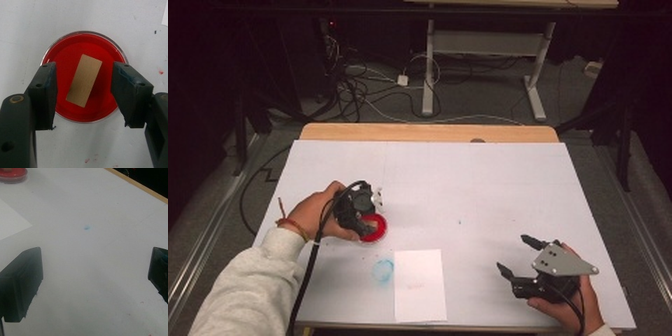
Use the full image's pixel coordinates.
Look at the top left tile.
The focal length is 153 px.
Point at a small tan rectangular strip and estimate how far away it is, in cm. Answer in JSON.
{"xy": [84, 79], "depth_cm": 10.7}
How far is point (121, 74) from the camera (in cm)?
9.1
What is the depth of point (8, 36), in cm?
15.2
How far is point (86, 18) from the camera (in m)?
0.137
